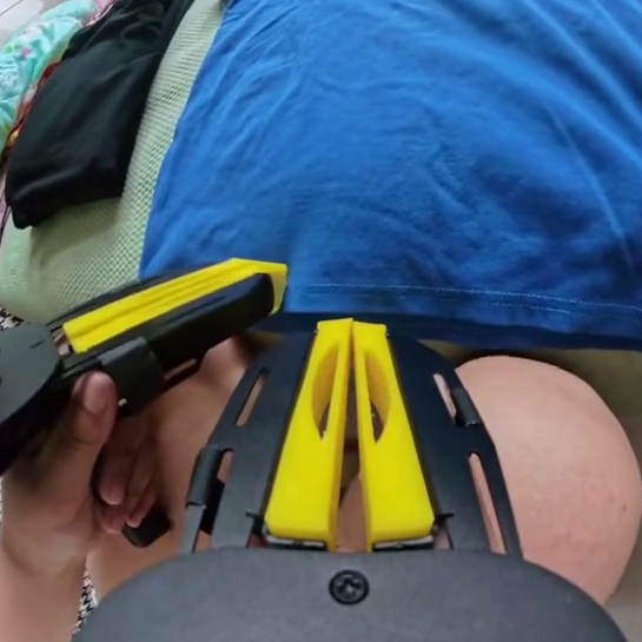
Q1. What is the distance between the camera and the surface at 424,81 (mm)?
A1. 164 millimetres

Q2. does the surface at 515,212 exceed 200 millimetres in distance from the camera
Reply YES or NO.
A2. NO

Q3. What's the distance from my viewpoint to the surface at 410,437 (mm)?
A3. 74 millimetres

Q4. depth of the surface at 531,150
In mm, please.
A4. 133 millimetres

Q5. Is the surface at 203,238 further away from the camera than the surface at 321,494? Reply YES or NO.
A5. YES

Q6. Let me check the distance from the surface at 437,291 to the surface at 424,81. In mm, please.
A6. 131 millimetres

